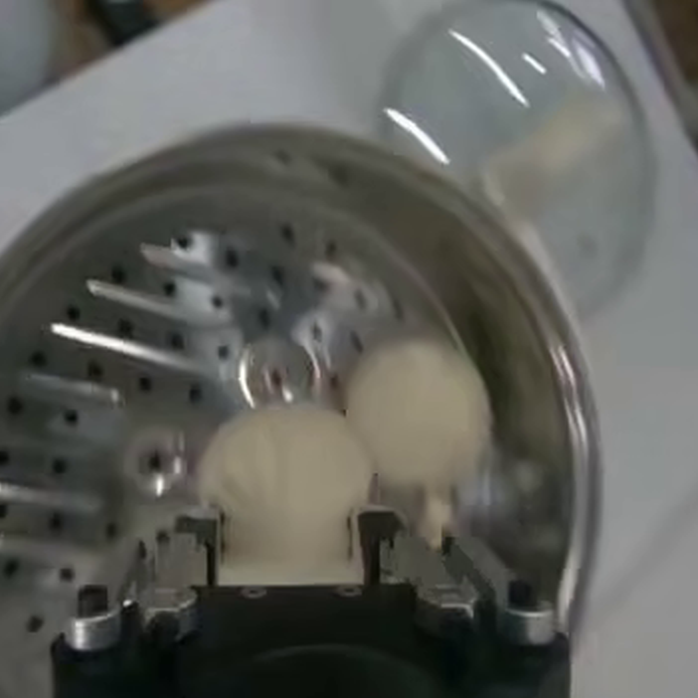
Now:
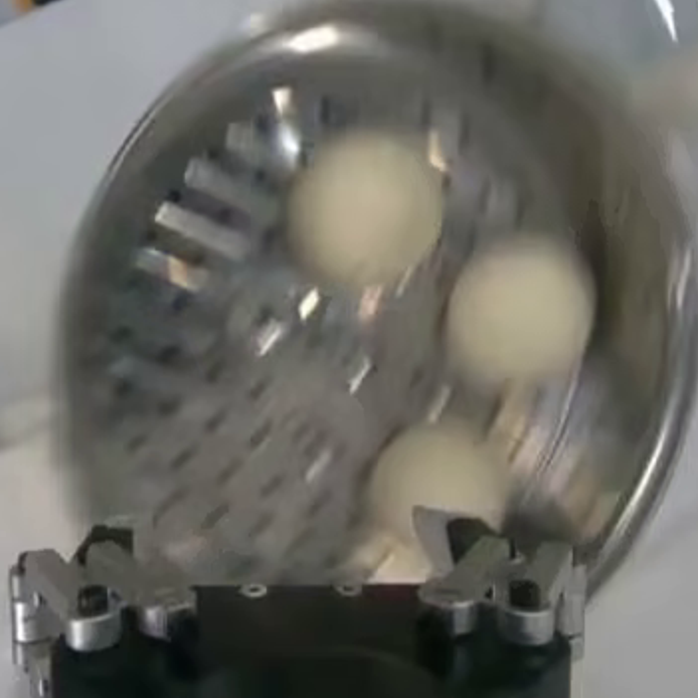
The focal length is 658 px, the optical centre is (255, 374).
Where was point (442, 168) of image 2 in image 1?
[309, 281]
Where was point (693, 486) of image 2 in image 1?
[634, 528]
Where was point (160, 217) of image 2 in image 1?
[24, 382]
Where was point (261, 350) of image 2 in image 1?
[158, 491]
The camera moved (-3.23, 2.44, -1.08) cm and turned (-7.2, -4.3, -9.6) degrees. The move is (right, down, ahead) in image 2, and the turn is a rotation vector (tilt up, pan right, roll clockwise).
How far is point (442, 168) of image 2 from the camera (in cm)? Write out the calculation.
Match in image 1: (309, 281)
Lens distortion: small
Corrected for the turn = (309, 281) rotated by (7.2, 4.3, 9.6) degrees = (383, 209)
Parallax in x = 383 - 442 = -59 px
Pixels from centre = 383 - 255 = 128 px
Depth = (focal length * move right - pixels from centre * move ahead) / parallax = (658 * (-3.23) - 128 * (-1.08)) / (-59) = (-2125.34 - (-138.24)) / (-59) = -1987.1 / (-59) = 33.7 cm
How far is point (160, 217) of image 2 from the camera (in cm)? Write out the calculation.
Match in image 1: (24, 382)
Lens distortion: small
Corrected for the turn = (24, 382) rotated by (7.2, 4.3, 9.6) degrees = (85, 266)
Parallax in x = 85 - 160 = -75 px
Pixels from centre = 85 - 255 = -170 px
Depth = (focal length * move right - pixels from centre * move ahead) / parallax = (658 * (-3.23) - (-170) * (-1.08)) / (-75) = (-2125.34 - 183.6) / (-75) = -2308.94 / (-75) = 30.8 cm
